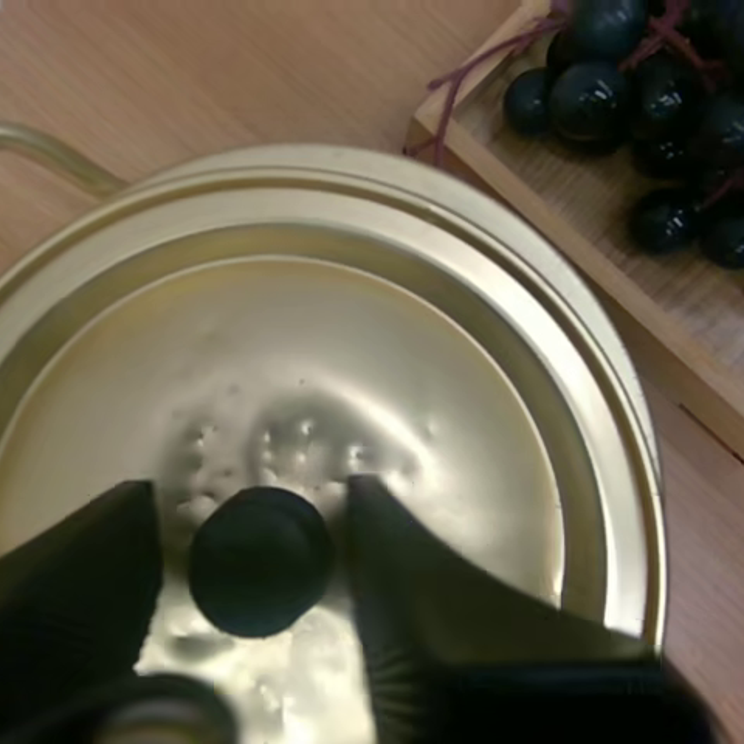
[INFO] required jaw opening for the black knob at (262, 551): 2.7 centimetres
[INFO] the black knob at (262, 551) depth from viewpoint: 10.6 centimetres
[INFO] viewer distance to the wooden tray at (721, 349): 19.8 centimetres
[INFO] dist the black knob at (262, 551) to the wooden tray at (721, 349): 17.4 centimetres
